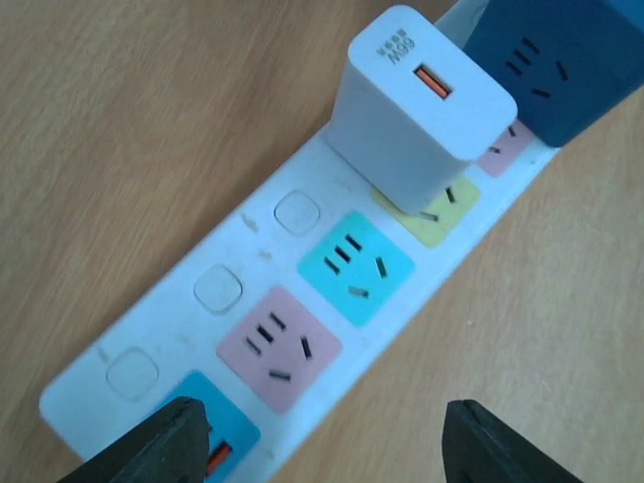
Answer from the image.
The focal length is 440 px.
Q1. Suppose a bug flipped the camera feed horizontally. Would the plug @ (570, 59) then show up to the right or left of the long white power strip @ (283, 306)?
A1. Left

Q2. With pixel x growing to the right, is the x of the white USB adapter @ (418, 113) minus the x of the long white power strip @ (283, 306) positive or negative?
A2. Positive

